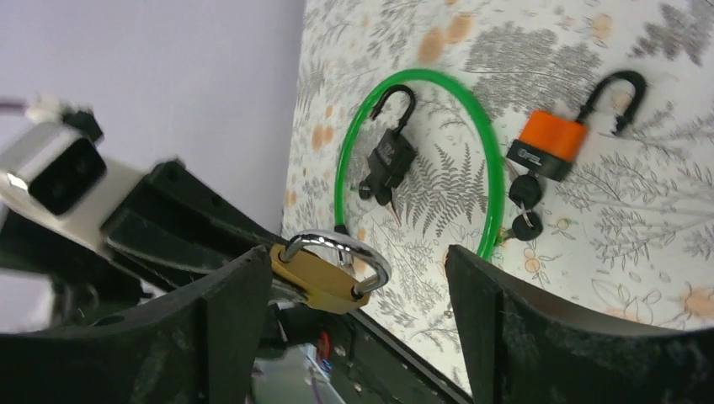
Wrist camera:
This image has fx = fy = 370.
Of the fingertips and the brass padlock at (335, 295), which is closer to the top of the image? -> The fingertips
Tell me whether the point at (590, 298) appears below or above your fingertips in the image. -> Below
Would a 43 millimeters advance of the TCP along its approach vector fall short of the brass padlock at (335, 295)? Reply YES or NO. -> NO
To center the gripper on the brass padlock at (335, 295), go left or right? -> Left
